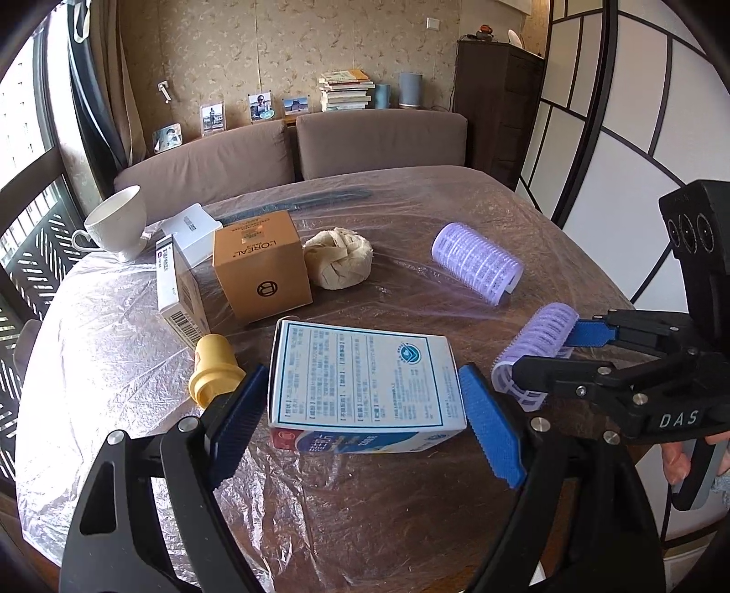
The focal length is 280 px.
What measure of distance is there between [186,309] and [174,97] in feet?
5.280

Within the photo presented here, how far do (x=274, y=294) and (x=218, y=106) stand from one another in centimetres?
151.1

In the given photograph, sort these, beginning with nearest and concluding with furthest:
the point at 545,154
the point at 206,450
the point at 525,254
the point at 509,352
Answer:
1. the point at 206,450
2. the point at 509,352
3. the point at 525,254
4. the point at 545,154

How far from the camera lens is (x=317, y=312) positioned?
200 mm

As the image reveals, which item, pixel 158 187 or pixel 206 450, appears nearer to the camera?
pixel 206 450

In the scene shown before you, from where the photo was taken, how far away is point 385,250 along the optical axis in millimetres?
249

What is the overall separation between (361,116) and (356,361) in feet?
4.508

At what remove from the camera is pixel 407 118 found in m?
1.209

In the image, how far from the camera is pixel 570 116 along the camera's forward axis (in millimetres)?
777

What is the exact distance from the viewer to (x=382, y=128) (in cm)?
120.7

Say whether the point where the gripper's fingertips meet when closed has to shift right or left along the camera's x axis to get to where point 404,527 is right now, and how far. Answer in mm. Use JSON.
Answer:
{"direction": "right", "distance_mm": 21}

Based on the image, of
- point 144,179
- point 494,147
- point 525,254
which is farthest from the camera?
point 494,147

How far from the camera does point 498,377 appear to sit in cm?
13.8

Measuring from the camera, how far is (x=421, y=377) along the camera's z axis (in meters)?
0.106

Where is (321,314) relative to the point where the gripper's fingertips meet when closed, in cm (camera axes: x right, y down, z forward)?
(-2.9, -2.3, 6.8)

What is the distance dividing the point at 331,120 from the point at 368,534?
1.400 m

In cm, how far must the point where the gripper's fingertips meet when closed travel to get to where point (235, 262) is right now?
9.8

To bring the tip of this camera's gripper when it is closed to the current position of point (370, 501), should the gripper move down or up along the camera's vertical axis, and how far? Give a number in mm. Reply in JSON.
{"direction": "down", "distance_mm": 68}

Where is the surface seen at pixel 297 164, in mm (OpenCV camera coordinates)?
(-328, -678, 1283)

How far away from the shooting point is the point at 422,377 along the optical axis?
0.348ft

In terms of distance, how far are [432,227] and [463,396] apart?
208mm

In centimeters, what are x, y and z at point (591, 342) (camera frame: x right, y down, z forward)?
(15.1, 2.9, 13.8)

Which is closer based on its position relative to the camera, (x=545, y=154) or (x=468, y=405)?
(x=468, y=405)

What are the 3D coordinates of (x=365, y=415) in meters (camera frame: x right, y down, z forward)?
(0.001, 0.040, 0.090)

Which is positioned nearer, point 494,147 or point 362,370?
point 362,370

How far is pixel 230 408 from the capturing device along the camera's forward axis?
3.09 inches

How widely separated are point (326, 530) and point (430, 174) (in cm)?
42.0
